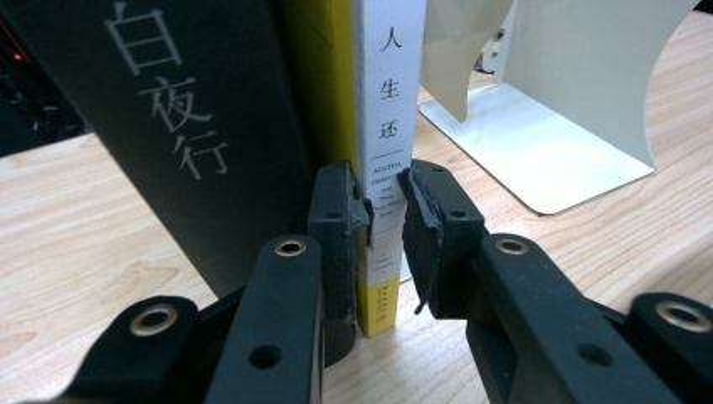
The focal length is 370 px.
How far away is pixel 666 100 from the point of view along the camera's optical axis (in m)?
0.271

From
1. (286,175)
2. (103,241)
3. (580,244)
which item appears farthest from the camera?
(103,241)

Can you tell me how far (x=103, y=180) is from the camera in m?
0.249

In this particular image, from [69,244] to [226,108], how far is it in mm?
200

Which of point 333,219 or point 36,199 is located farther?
point 36,199

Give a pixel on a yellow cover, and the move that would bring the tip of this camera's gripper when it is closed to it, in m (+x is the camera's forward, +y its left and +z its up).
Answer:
(382,159), offset (-0.024, 0.004, 0.017)

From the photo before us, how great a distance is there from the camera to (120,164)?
73 mm

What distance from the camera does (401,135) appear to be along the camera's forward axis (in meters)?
0.086

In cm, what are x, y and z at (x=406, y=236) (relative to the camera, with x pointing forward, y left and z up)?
(10.2, -1.4, -1.0)

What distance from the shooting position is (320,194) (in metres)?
0.085

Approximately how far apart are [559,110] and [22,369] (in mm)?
336

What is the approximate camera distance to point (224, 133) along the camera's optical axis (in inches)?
2.91

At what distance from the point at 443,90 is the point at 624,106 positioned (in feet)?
0.351

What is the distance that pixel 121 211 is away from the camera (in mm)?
226

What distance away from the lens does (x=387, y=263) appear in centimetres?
11.3

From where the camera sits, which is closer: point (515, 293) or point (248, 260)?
point (515, 293)

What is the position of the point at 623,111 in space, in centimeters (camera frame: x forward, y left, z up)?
(21.7, -16.1, 5.4)
